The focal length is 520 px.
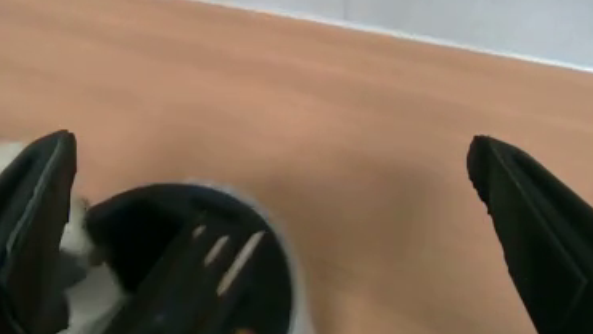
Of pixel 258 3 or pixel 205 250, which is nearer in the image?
pixel 205 250

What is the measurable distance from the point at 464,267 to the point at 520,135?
0.167 meters

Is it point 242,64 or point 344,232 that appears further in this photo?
point 242,64

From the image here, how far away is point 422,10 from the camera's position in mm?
622

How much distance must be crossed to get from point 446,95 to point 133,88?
0.403 m

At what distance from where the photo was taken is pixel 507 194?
0.119 meters

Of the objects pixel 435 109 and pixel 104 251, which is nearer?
pixel 104 251

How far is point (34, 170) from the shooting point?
4.20 inches

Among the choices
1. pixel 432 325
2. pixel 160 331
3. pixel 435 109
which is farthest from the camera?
pixel 435 109

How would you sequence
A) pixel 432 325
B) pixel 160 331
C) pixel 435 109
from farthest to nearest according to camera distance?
pixel 435 109 > pixel 432 325 > pixel 160 331

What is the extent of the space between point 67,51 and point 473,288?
66.7cm

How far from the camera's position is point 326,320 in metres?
0.448

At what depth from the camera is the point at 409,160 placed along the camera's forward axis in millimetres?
553

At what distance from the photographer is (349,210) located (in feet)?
1.699

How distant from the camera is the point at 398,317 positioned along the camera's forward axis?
0.442 m

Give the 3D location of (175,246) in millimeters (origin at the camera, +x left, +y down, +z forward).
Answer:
(67, 44, 279)

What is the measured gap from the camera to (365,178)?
54.3 cm

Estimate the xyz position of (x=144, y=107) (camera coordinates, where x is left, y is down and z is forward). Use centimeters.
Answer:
(20.0, -7.8, 65.9)

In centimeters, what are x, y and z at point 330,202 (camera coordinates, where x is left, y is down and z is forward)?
(-3.1, 3.5, 52.7)

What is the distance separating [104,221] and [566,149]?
451mm

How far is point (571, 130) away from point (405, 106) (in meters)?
0.165

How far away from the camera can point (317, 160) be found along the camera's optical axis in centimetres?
56.6
